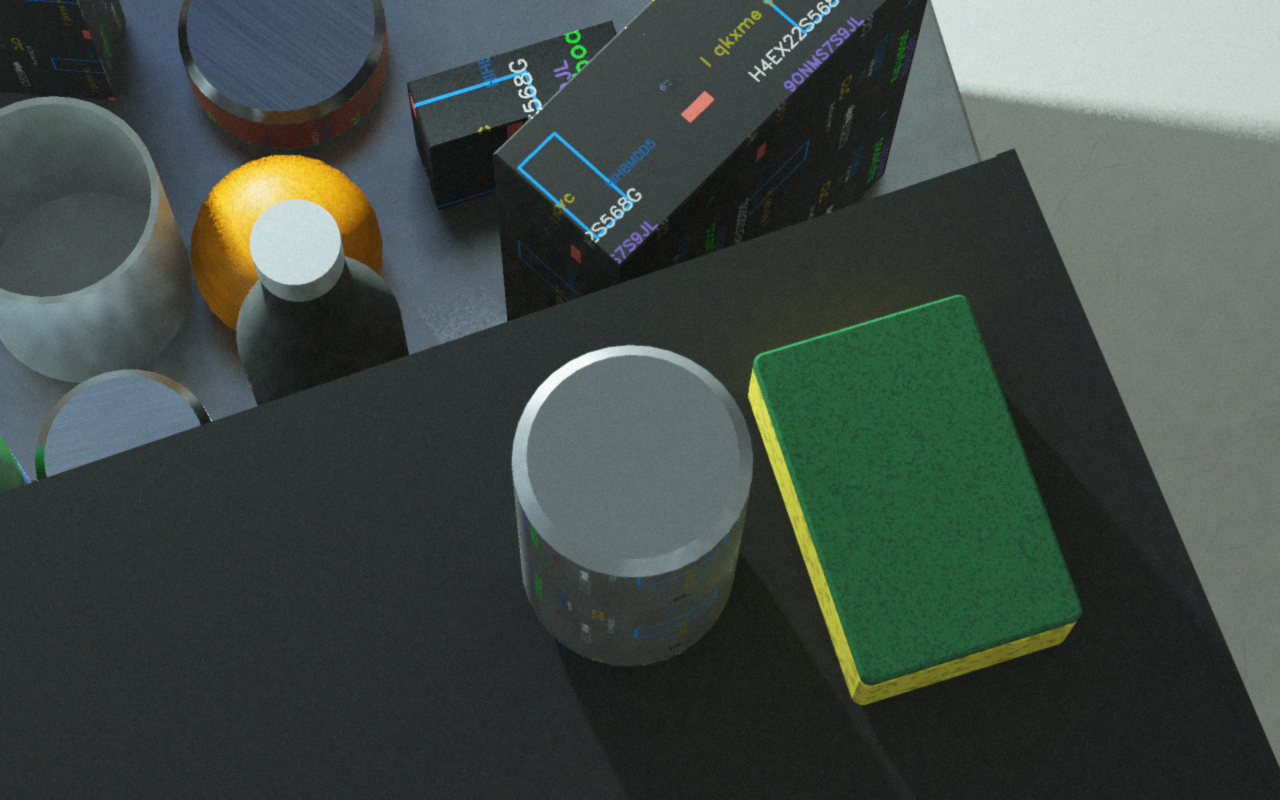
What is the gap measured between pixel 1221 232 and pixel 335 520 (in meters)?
1.305

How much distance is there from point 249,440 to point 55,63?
13.22 inches

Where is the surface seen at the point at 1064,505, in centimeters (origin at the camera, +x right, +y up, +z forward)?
(13.3, -3.3, 94.6)

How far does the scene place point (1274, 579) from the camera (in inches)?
81.09

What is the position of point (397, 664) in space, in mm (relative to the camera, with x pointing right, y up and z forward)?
(-75, -81, 928)

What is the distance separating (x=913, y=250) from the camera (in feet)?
3.183

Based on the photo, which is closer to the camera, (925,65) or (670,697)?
(670,697)

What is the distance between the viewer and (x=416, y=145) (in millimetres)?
1252

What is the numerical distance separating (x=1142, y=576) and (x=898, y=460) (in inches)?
3.57

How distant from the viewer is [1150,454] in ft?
6.840

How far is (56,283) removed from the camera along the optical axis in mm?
1232

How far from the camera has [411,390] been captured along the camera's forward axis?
0.954m

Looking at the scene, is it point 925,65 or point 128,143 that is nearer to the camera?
point 128,143

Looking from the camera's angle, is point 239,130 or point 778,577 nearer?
point 778,577

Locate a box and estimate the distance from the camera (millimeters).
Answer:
(699,138), 1029 millimeters

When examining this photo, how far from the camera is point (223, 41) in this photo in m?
1.231

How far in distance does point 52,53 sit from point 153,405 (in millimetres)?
197

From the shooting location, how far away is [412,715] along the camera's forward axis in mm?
923
